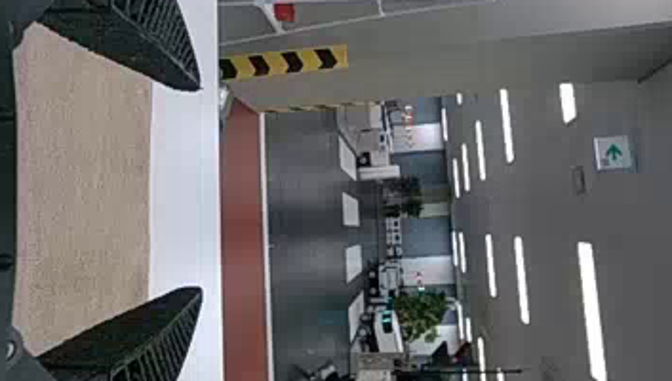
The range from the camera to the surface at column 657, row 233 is 258.9 centimeters.
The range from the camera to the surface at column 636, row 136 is 274.2 centimeters.
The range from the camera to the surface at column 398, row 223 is 1042.4 centimeters.
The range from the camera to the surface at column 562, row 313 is 443.2 centimeters.
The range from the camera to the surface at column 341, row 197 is 685.6 centimeters.
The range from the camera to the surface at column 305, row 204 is 446.0 centimeters.
